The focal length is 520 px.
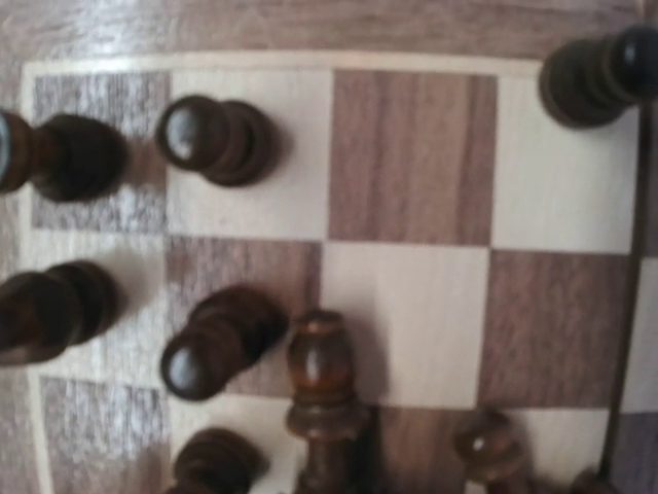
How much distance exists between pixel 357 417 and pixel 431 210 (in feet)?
0.125

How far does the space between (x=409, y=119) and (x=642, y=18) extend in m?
0.049

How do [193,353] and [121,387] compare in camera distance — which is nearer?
[193,353]

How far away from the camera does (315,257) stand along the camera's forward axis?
0.095 meters

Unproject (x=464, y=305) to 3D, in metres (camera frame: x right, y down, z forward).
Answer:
(0.025, 0.011, 0.093)

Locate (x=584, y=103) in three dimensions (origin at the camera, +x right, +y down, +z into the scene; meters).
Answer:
(0.041, -0.023, 0.076)

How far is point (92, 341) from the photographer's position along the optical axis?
3.96 inches

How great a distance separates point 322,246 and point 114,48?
0.181 ft

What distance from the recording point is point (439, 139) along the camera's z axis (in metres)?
0.090

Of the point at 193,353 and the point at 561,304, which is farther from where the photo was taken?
the point at 561,304

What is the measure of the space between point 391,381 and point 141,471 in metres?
0.056

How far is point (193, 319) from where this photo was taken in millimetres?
86

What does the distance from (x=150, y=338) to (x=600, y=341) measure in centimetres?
8.7

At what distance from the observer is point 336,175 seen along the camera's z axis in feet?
0.304

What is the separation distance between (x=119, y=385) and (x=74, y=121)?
0.172 ft

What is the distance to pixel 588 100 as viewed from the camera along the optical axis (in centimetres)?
7.4

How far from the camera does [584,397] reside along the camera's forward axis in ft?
0.307

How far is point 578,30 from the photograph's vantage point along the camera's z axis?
86mm

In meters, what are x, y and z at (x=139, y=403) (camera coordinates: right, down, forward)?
(-0.038, 0.032, 0.101)

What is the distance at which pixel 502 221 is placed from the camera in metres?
0.091

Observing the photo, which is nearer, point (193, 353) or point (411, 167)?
point (193, 353)
